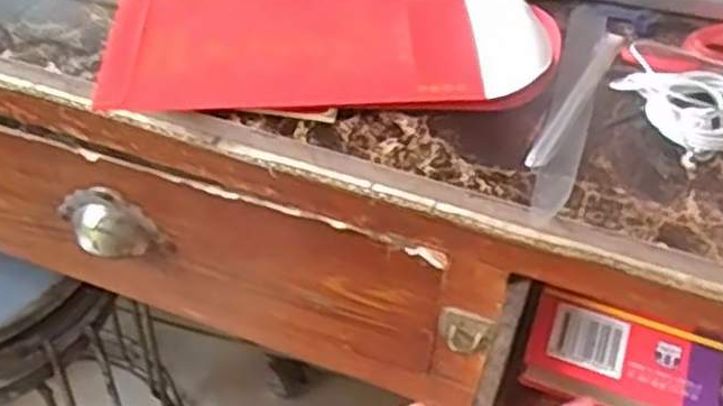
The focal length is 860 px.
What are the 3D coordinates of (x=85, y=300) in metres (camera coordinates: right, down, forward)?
(-0.236, 0.082, 0.748)

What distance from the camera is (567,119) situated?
14.64 inches

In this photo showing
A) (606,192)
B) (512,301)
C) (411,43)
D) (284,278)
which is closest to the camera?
(606,192)

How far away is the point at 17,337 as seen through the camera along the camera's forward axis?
2.334 ft

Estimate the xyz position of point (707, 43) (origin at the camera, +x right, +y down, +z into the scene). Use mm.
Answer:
(168, -78, 414)

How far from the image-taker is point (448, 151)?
36.6 cm

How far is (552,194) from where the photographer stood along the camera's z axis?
0.35 meters

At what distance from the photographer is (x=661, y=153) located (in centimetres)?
36.9

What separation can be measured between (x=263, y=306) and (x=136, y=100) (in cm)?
18.9

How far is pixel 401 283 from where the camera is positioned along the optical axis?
47.2 cm

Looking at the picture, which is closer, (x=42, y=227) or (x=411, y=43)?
(x=411, y=43)

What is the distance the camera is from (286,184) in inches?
17.85

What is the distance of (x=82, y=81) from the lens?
399mm

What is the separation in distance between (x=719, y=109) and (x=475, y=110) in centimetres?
10.3

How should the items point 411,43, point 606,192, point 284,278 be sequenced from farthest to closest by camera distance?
1. point 284,278
2. point 411,43
3. point 606,192

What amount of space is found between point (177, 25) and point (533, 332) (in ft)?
0.78

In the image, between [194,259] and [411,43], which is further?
[194,259]

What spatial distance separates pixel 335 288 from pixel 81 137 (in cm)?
16.8

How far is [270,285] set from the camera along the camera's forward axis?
508mm

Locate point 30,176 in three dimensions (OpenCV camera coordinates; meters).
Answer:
(-0.195, -0.016, 0.510)

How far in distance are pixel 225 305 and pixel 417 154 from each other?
0.23 m

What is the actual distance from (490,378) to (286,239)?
5.33 inches

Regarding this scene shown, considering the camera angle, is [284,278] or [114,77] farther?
[284,278]
